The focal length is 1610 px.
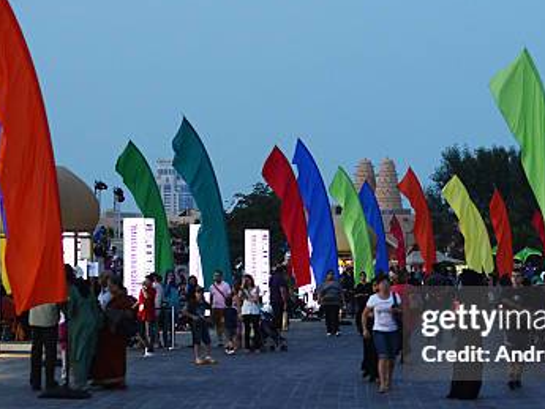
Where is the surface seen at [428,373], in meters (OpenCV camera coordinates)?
(2.32, 2.51, 23.87)

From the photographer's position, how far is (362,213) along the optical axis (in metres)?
48.2

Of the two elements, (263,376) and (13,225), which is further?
(263,376)

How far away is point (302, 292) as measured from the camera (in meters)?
51.7

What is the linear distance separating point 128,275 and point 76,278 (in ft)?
47.8

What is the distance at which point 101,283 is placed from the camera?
2666 centimetres

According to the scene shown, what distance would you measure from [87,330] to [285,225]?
74.3ft

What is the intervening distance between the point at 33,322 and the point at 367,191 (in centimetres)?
3675

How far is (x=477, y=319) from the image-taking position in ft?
65.6

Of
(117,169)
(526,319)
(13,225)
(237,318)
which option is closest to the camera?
(13,225)

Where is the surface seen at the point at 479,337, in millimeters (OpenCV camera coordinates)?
(2472, 1585, 19217)

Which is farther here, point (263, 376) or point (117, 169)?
point (117, 169)

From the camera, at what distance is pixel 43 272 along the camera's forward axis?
1833 centimetres

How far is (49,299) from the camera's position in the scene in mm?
18374

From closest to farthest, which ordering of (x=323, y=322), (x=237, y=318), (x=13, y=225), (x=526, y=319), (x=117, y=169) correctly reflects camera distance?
(x=13, y=225) → (x=526, y=319) → (x=237, y=318) → (x=117, y=169) → (x=323, y=322)

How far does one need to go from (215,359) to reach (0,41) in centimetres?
1084

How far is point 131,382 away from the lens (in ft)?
71.9

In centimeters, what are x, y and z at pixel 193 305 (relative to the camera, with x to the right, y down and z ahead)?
(-129, 166, 2648)

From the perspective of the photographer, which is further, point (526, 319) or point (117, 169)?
point (117, 169)

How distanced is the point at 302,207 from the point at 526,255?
36.2 m

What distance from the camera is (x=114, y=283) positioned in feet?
69.3

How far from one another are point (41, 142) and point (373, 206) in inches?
1514

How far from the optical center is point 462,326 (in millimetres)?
19676
